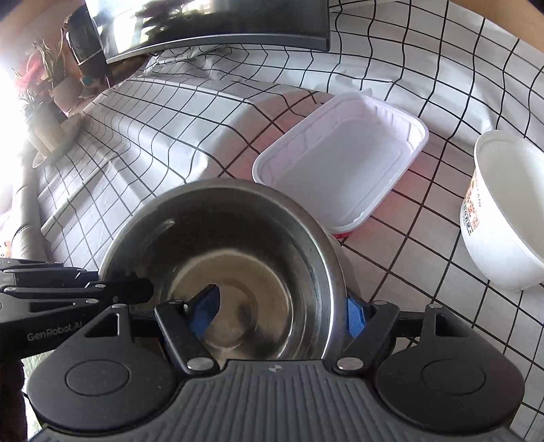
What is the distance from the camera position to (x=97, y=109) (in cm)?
44.9

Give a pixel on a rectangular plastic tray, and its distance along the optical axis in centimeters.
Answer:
(343, 163), 25.8 centimeters

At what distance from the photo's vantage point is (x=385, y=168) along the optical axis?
247 millimetres

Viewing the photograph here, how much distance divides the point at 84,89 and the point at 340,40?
2.936 feet

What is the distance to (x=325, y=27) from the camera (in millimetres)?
210

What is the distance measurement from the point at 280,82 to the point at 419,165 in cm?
24.8

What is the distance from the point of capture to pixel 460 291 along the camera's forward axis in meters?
0.174

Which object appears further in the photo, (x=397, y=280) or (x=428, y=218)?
(x=428, y=218)

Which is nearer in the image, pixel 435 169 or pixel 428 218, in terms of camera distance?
pixel 428 218

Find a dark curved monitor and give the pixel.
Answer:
[217, 24]

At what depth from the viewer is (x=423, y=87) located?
24.2 centimetres

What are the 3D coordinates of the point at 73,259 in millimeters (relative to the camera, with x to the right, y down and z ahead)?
(-285, 43, 272)

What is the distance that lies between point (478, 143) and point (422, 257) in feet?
0.369

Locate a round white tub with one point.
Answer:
(506,211)

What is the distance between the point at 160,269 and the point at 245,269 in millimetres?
61

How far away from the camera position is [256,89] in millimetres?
290

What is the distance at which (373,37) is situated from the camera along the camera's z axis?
24.3 centimetres

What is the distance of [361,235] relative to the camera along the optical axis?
0.716 ft

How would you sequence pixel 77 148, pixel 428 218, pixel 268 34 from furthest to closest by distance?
pixel 77 148 > pixel 268 34 > pixel 428 218

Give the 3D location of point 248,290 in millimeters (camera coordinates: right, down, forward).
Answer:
(-18, 39, 159)
